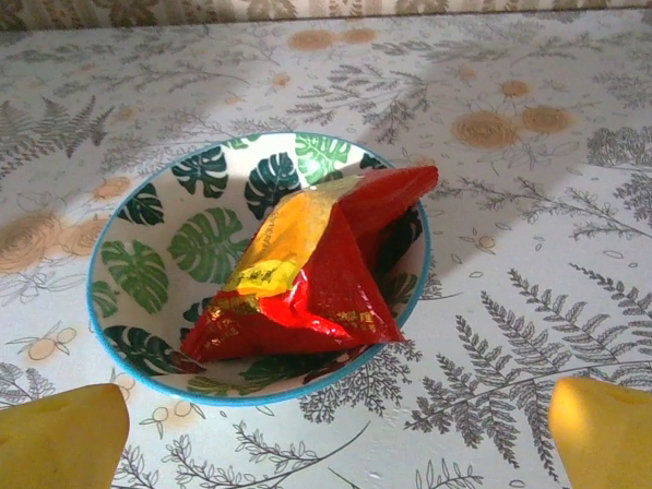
* **deeper object, the bowl at pixel (144, 258) vs the surface at (319, 9):** The surface at (319, 9)
* **sensor-to-surface at (165, 488) distance:** 6.1 inches
* **the surface at (189, 197) camera distance:** 7.5 inches
* **the surface at (495, 429) depth from viewpoint:** 6.2 inches
* **the surface at (99, 458) vs the surface at (433, 153) nearer:** The surface at (99, 458)
